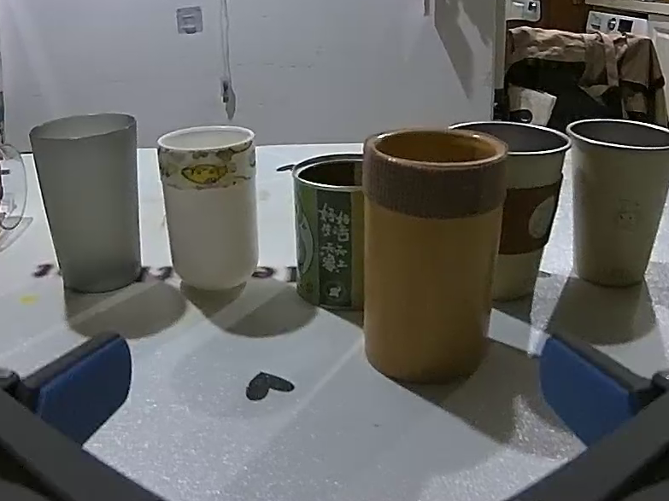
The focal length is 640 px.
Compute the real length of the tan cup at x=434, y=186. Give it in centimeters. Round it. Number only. 13
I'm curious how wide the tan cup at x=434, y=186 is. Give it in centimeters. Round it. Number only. 6
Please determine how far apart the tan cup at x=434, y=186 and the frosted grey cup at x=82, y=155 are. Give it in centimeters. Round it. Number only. 23
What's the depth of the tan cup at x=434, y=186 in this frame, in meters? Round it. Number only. 0.28
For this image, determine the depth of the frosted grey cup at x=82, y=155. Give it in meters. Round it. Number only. 0.38
